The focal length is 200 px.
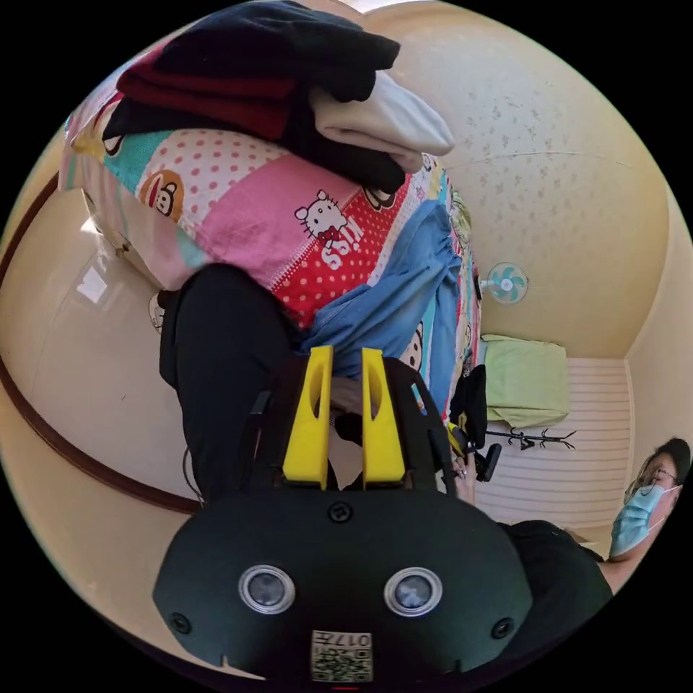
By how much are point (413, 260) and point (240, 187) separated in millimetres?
413

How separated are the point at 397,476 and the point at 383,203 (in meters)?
0.491

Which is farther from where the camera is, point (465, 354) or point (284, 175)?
point (465, 354)

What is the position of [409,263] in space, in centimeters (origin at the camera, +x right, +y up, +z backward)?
(14.9, 21.6, -45.0)

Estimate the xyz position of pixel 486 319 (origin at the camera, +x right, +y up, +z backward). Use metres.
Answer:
(1.561, 0.385, -1.972)

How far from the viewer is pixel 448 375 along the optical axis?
2.311 feet

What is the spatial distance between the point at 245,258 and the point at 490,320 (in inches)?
97.21

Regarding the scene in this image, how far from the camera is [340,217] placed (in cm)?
28.2

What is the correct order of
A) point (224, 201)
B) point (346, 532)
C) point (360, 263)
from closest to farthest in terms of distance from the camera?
point (346, 532) < point (224, 201) < point (360, 263)

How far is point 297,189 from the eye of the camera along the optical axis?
225 mm

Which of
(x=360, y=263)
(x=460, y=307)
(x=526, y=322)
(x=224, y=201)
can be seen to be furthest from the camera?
(x=526, y=322)

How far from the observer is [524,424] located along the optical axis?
1.650 m

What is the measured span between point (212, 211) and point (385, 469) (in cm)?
29.3

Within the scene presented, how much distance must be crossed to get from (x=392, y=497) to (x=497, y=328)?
262.1 centimetres

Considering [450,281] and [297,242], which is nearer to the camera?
[297,242]

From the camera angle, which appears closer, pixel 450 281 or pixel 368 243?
pixel 368 243

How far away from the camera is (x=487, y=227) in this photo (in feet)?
3.857

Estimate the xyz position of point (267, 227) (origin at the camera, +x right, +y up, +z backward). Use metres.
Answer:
(-0.100, 0.156, -0.214)

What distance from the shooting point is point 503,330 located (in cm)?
198.3

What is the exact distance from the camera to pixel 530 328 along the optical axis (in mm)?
1751

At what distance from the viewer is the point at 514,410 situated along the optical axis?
1694mm

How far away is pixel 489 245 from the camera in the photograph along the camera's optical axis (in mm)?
1292

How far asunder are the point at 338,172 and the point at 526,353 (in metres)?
2.574
